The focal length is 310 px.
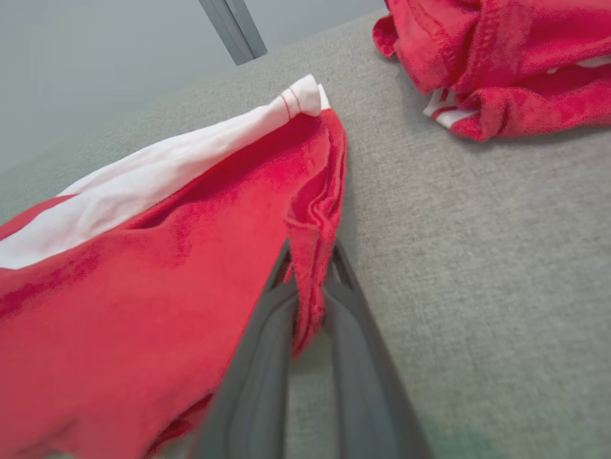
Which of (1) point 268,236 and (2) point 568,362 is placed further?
(1) point 268,236

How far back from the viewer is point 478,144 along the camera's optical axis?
0.419 ft

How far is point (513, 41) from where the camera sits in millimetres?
103

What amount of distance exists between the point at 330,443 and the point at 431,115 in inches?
5.33

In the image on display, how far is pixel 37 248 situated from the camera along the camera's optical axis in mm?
163

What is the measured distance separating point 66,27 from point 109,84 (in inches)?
4.11

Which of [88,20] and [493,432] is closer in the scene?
[493,432]

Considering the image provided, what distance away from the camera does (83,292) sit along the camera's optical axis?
5.38 inches

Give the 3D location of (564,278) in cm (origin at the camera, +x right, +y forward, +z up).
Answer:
(8.0, 9.1, -1.5)

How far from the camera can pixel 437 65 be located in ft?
0.379

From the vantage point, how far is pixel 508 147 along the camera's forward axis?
122 millimetres

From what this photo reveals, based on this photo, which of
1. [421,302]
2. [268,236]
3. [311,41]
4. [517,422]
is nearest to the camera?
[517,422]

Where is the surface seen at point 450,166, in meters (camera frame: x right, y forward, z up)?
(0.060, 0.127, 0.026)

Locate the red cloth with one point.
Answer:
[308, 267]

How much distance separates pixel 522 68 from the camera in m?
0.109

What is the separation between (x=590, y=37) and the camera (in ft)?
0.341

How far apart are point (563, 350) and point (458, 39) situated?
4.27 inches

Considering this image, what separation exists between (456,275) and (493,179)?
0.043 metres
